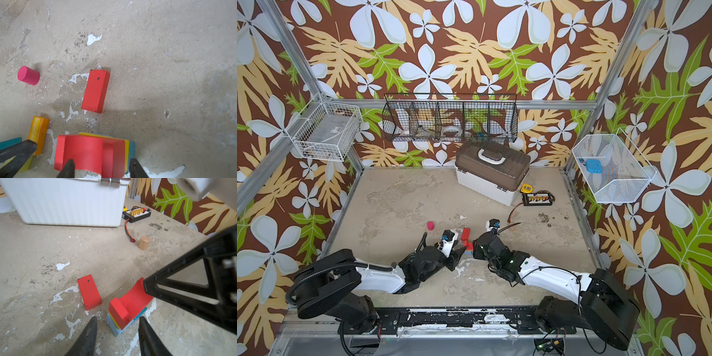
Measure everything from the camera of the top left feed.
Is the pink cylinder at pixel x=28, y=75 leftward or rightward of the gripper? left
How far is the fingertip position from the red arch at pixel x=88, y=151 in metres? 0.032 m
how far left or right do the fingers have to go to be in line with the orange block at pixel x=37, y=133
Measure in metres. left 0.106 m
If we only count the gripper's forward direction, how far is the flat red block at pixel x=95, y=90 from the fingertips in metres? 0.112 m
Forward gap along the approach axis between gripper tips and the pink cylinder at pixel x=28, y=75 in metres? 0.188 m
Measured only along the gripper's pointing direction, how far away from the fingertips is the orange block at pixel x=37, y=133 in metres? 0.112 m
